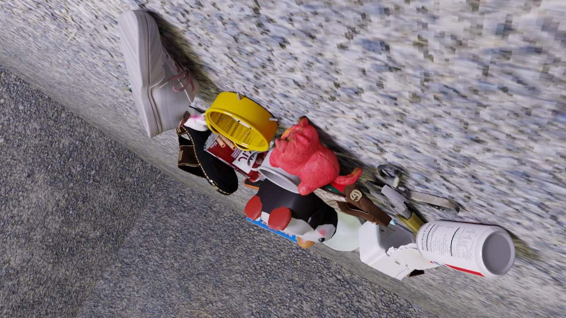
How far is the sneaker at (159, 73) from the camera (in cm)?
58.8
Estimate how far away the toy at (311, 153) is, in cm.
57.0
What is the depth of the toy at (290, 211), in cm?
80.2
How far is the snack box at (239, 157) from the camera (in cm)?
81.1
